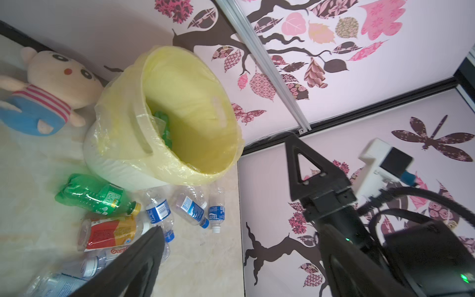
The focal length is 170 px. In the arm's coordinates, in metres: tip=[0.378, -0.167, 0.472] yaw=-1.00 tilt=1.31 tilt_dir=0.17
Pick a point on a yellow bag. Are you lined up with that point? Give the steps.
Yellow bag: pixel (169, 83)
Going straight down, the gripper lands at: (31, 263)
Offset right in the image ≈ 0.028 m
Offset up in the image ≈ 0.352 m
Image right, in the arm's axes = (cos(yaw), sin(yaw)) = (cos(-1.00), sin(-1.00)) = (0.540, -0.841)
Image up, in the arm's axes = (-sin(yaw), cos(yaw)) = (0.841, 0.540)
Move = offset right * image right + offset up * image up = 0.028 * (0.540, -0.841) + 0.352 * (0.841, 0.540) = (0.311, 0.167) m
New position = tip + move = (0.378, -0.167) + (0.311, 0.167) = (0.689, 0.000) m
Distance to move = sqrt(0.311^2 + 0.167^2) = 0.353 m
Lined up (within 0.02 m)? 0.353 >= 0.02, so no
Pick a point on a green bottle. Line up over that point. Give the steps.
Green bottle: pixel (88, 193)
Going straight down, the gripper lands at: (31, 263)
Offset right in the image ≈ 0.014 m
Offset up in the image ≈ 0.111 m
Image right, in the arm's axes = (cos(yaw), sin(yaw)) = (cos(-1.00), sin(-1.00)) = (0.540, -0.841)
Image up, in the arm's axes = (-sin(yaw), cos(yaw)) = (0.841, 0.540)
Move = offset right * image right + offset up * image up = 0.014 * (0.540, -0.841) + 0.111 * (0.841, 0.540) = (0.101, 0.048) m
New position = tip + move = (0.378, -0.167) + (0.101, 0.048) = (0.479, -0.119) m
Distance to move = sqrt(0.101^2 + 0.048^2) = 0.112 m
Lined up already (within 0.02 m)? 0.112 >= 0.02, so no
